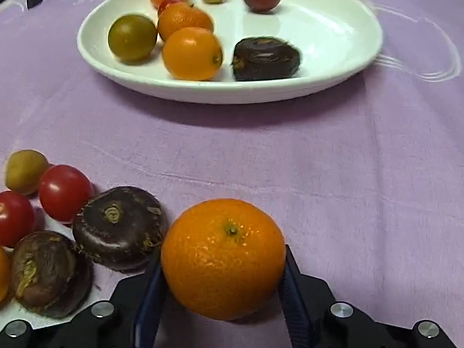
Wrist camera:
Prompt: Rotate the picture 90 degrees clockwise. Does the orange seen at <222, 252> end up below or above the yellow-green fruit seen at <24, 171>?
Response: Below.

Prompt: Cutting a strip off one side of this photo to lose the orange seen at <222, 252> but keep the yellow-green fruit seen at <24, 171>, which side should I cut, left or right?
Response: Right.

Prompt: If this image were a map with north pointing up, which of the orange seen at <222, 252> or the yellow-green fruit seen at <24, 171> would lie further north?
Response: The yellow-green fruit.

Prompt: Pulled directly away from the camera, would the yellow-green fruit seen at <24, 171> lead the way ahead of the orange seen at <222, 252>?
Response: Yes.

